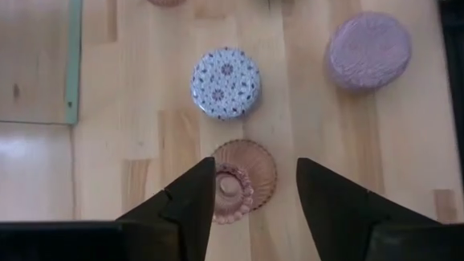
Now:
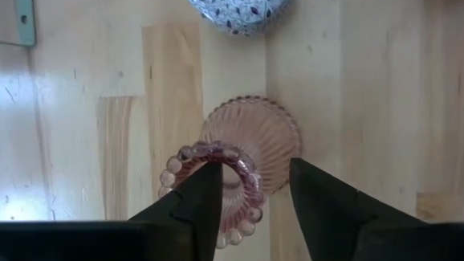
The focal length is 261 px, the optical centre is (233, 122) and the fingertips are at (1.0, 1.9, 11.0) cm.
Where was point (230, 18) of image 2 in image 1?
[220, 114]
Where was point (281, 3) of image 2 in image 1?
[250, 106]
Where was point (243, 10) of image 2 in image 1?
[228, 109]
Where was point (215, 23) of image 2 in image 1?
[211, 116]
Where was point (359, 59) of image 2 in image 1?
[304, 134]
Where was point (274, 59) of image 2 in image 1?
[249, 135]
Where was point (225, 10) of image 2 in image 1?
[217, 109]
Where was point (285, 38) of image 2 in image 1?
[255, 121]
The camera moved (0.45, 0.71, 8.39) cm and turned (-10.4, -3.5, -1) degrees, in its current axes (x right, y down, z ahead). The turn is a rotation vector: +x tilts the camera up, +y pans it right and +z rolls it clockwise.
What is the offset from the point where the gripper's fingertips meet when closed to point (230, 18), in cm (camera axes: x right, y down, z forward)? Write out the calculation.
Same point in image 1: (220, 114)
Lens distortion: small
Corrected for the turn = (220, 114) rotated by (10.4, 3.5, 1) degrees = (236, 66)
Disparity in y = 66 - 18 = 48 px
Pixels from centre = 66 - 122 = -56 px
Depth = (focal length * move down - pixels from centre * move ahead) / disparity = (261 * 0.71 - (-56) * 8.39) / 48 = (185.31 - (-469.84)) / 48 = 655.15 / 48 = 13.6 cm
Right of the camera = (x - centre x) * depth / focal length = (230 - 233) * 13.6 / 261 = -0.2 cm
Down from the camera = (y - centre y) * depth / focal length = (18 - 122) * 13.6 / 261 = -5.4 cm
From the fingertips = (right, down, depth) - fingertips = (-0.2, -5.4, 13.6) - (1.0, 1.9, 11.0) = (-1.2, -7.3, 2.6) cm
Is that point where the fingertips would close? no
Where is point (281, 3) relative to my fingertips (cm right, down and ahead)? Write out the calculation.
Same point in image 1: (250, 106)
Lens distortion: small
Corrected for the turn = (250, 106) rotated by (10.4, 3.5, 1) degrees = (268, 58)
Disparity in y = 58 - 3 = 55 px
Pixels from centre = 58 - 122 = -64 px
Depth = (focal length * move down - pixels from centre * move ahead) / disparity = (261 * 0.71 - (-64) * 8.39) / 55 = (185.31 - (-536.96)) / 55 = 722.27 / 55 = 13.1 cm
Right of the camera = (x - centre x) * depth / focal length = (281 - 233) * 13.1 / 261 = 2.4 cm
Down from the camera = (y - centre y) * depth / focal length = (3 - 122) * 13.1 / 261 = -6.0 cm
From the fingertips = (right, down, depth) - fingertips = (2.4, -6.0, 13.1) - (1.0, 1.9, 11.0) = (1.4, -7.9, 2.1) cm
Is that point where the fingertips would close? no
